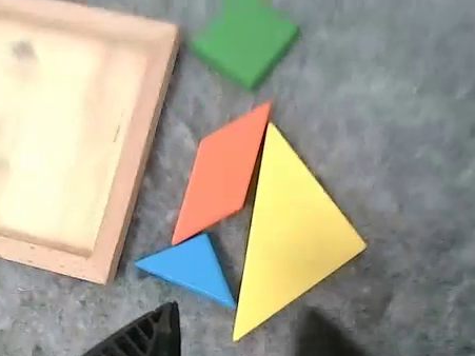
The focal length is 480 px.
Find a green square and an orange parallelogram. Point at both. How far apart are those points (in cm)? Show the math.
Green square: pixel (244, 41), depth ≈ 21.8 cm
Orange parallelogram: pixel (222, 172), depth ≈ 21.3 cm
Offset across the image ≈ 6.1 cm
Depth offset = 21.8 - 21.3 = 0.5 cm
Distance = sqrt(offset across the image^2 + depth offset^2) = sqrt(6.1^2 + 0.5^2) = 6.1 cm
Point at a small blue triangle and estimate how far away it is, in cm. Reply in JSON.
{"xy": [190, 267], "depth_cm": 20.4}
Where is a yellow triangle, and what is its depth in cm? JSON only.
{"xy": [290, 223], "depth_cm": 20.8}
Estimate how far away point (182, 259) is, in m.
0.206
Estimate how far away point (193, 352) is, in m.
0.208
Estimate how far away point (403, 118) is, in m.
0.210
